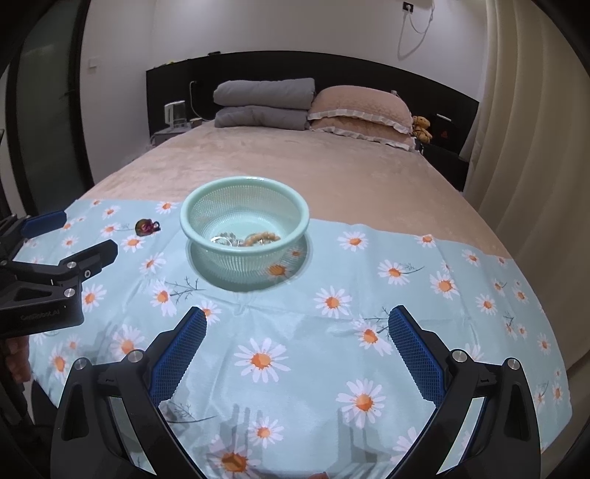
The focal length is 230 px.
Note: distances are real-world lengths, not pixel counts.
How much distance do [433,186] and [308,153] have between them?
514 millimetres

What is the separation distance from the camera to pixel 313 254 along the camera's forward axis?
1.278ft

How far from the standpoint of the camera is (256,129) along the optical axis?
46.56 inches

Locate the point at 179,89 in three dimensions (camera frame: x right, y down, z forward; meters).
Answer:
(-1.018, -1.376, 1.456)

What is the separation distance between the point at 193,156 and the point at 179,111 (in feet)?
3.53

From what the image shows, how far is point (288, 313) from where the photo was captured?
11.72 inches

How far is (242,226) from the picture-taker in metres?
0.42

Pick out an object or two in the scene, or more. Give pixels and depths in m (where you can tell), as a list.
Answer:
- pale bead chain (223, 237)
- daisy-print cloth (295, 350): 0.256 m
- peach bead bracelet (262, 237)
- dark iridescent red-green pendant (144, 226): 0.389 m
- mint green mesh basket (191, 228)

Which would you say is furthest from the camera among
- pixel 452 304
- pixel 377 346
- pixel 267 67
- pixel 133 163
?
pixel 267 67

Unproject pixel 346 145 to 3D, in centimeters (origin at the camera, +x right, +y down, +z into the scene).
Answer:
(26.0, -49.8, 103.5)

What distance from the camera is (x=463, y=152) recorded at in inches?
52.51

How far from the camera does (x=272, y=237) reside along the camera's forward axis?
1.326 feet

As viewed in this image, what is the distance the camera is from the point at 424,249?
41.4cm

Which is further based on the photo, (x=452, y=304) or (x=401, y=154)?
(x=401, y=154)

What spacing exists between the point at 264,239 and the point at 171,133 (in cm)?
155.1

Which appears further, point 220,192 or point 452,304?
point 220,192

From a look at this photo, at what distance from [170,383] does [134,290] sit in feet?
0.96

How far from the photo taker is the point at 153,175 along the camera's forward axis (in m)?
0.62
